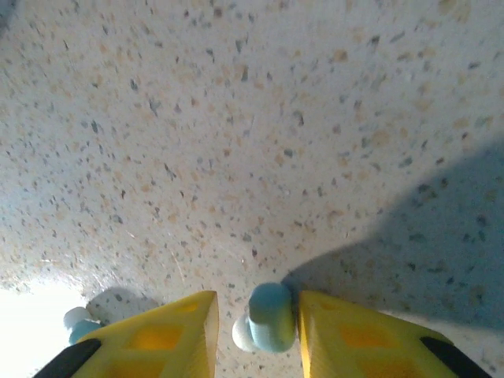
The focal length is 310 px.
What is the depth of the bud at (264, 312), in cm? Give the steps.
True size ~ 2.0 cm
Edges: (264, 283), (264, 350)
Size in the image = 350 - 283 = 67 px
Distance from the camera = focal length * true size / size in the image = 310 * 2.0 / 67 = 9.3 cm
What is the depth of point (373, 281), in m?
0.09
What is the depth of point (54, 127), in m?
0.13
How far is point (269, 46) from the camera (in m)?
0.09
